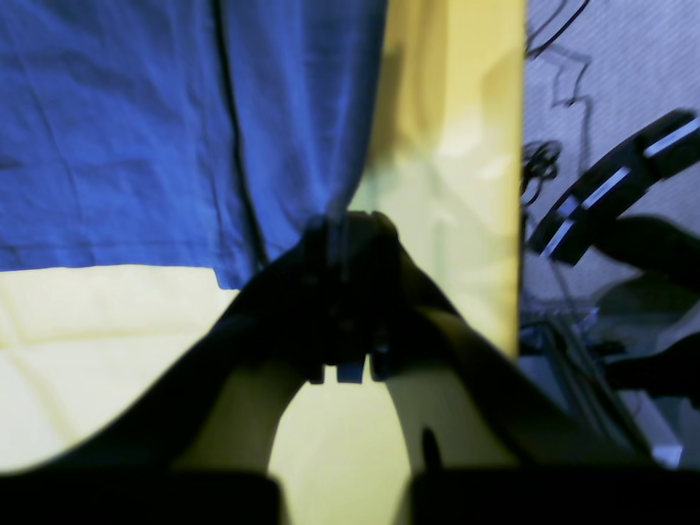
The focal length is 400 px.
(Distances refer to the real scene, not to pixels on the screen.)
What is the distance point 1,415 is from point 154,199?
30.9 centimetres

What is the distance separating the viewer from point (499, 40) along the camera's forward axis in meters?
0.183

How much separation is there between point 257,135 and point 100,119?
8.7 cm

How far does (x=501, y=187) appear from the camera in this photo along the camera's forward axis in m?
0.214

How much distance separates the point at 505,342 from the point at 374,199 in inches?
5.10

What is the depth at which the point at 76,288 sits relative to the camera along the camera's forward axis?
0.915ft

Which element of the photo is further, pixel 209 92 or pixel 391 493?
pixel 391 493

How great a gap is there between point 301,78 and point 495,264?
148 mm

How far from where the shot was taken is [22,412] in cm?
35.1

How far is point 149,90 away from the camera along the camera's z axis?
19.8 centimetres

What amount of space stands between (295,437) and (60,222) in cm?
22.8

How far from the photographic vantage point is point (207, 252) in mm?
231

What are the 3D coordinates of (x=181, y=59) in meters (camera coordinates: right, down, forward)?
(-0.081, -0.097, 0.189)

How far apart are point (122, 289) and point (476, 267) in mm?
239

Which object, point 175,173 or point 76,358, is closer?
point 175,173

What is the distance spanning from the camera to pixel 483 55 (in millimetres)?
187

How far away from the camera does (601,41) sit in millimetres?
720

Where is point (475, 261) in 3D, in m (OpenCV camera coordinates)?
(0.074, -0.001, 0.236)

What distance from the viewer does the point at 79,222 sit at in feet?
0.755

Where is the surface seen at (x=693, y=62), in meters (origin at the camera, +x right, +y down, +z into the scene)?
(0.619, -0.362, 0.720)

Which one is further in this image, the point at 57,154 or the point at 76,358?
the point at 76,358
